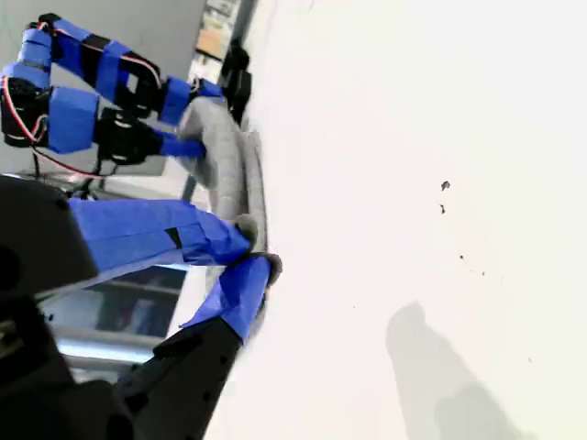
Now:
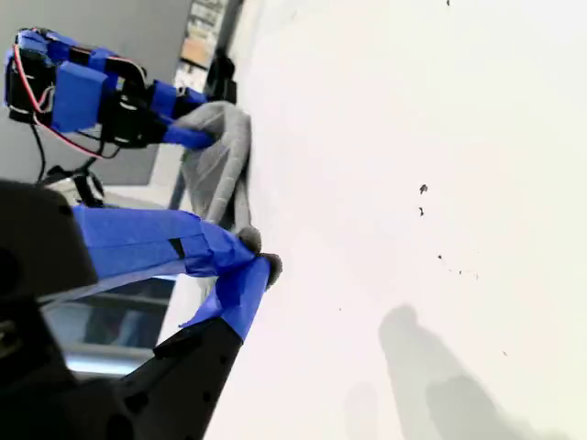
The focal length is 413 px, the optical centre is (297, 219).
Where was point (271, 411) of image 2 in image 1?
[272, 410]
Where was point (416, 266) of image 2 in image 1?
[432, 266]
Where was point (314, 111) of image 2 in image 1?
[328, 104]
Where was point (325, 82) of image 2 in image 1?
[341, 74]
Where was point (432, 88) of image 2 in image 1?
[456, 79]
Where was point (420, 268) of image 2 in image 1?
[436, 268]
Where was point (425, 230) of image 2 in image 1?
[444, 229]
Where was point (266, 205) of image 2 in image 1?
[275, 200]
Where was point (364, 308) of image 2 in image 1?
[374, 308]
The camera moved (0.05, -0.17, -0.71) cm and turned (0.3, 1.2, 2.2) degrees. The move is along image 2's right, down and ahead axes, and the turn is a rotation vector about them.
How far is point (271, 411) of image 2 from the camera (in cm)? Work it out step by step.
In image 1: (272, 410)
Lens distortion: small
Without the rotation = (272, 410) rotated by (-0.3, -1.2, -2.2) degrees = (271, 414)
Disparity in y = 414 - 411 = 3 px, too small to triangulate
Estimated depth ≈ 21.5 cm
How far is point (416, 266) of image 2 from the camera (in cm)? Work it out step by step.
In image 1: (432, 266)
Lens distortion: small
Without the rotation = (432, 266) rotated by (-0.3, -1.2, -2.2) degrees = (424, 263)
Disparity in x = 424 - 416 = 8 px, too small to triangulate
Estimated depth ≈ 14.0 cm
